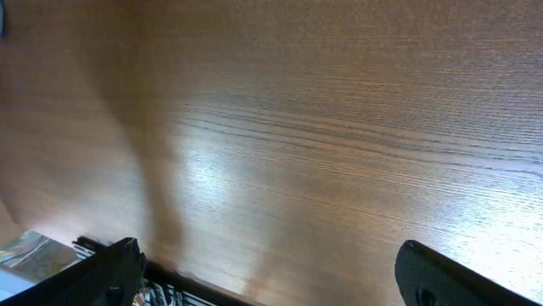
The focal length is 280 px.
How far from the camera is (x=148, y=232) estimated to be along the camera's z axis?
1.698 ft

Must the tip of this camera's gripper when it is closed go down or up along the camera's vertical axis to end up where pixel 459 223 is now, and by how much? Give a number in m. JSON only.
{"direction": "down", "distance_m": 0.034}

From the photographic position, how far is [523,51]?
0.650 feet

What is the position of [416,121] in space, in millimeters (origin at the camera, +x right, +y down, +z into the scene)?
(132, -28, 246)

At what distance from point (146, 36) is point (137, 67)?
0.046 metres

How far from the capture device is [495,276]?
0.888 ft

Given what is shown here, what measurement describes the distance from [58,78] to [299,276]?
0.492 metres

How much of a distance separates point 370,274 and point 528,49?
0.270 meters

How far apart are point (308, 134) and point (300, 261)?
18.6 centimetres

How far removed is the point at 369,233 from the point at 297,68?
0.654 ft

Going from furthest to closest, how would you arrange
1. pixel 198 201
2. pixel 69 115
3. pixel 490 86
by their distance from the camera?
pixel 69 115
pixel 198 201
pixel 490 86

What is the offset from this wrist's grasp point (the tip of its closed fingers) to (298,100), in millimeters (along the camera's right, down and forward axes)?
(31, -88, 192)

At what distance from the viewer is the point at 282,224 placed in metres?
0.364

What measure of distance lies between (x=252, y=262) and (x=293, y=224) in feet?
0.374

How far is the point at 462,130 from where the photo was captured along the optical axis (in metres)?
0.233

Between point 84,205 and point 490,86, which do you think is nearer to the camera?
point 490,86

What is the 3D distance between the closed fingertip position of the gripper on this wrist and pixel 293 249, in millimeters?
297

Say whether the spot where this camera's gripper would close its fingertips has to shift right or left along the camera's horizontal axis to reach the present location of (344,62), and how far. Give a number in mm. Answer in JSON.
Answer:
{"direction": "right", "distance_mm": 70}

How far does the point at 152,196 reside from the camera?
0.465 m

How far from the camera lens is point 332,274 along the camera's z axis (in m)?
0.362

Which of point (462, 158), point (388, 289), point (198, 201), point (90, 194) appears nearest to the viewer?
point (462, 158)

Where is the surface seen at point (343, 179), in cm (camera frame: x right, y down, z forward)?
(8.1, 3.0, 30.0)

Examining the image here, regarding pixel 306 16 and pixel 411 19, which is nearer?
pixel 411 19

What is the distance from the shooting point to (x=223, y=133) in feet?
1.134

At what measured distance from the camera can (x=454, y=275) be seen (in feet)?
0.222

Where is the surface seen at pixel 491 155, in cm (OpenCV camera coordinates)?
(18.9, 0.3, 23.1)

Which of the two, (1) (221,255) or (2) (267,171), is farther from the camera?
(1) (221,255)
